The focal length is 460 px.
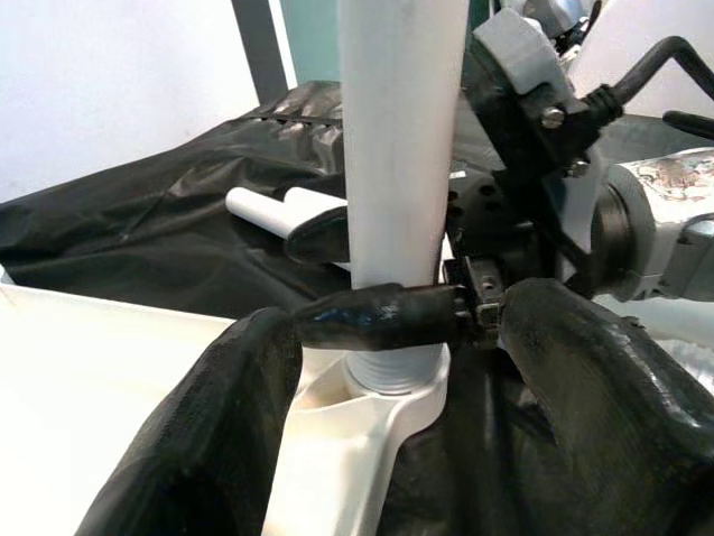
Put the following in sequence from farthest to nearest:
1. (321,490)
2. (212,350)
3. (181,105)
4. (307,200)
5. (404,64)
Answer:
(181,105) → (307,200) → (321,490) → (404,64) → (212,350)

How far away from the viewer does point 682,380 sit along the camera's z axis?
0.196 feet

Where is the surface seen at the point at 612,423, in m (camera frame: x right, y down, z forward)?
(0.036, 0.022, 0.063)

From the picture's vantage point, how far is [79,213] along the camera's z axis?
0.391 metres

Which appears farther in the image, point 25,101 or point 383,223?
point 25,101

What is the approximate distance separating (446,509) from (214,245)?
0.257 metres

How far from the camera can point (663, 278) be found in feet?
0.619

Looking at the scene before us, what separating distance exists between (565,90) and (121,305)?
256mm

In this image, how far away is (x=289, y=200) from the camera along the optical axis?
36.4cm

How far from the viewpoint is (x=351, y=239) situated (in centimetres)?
18.7

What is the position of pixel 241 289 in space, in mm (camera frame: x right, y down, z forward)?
(-80, 15, 316)

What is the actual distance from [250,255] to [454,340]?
207 millimetres

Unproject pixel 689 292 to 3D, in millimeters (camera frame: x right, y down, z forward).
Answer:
(141, 10, 189)

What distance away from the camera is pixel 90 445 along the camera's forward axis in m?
0.227

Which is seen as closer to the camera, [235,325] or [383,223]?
[235,325]

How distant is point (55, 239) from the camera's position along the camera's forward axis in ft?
1.206

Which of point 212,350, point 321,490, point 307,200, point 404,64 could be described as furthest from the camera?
point 307,200

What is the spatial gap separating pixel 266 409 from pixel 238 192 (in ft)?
1.096

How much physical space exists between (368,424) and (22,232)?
0.342 meters

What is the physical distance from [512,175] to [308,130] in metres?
0.357

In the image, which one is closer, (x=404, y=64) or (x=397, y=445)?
(x=404, y=64)

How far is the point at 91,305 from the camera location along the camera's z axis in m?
0.275

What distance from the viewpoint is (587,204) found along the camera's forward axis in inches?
6.37
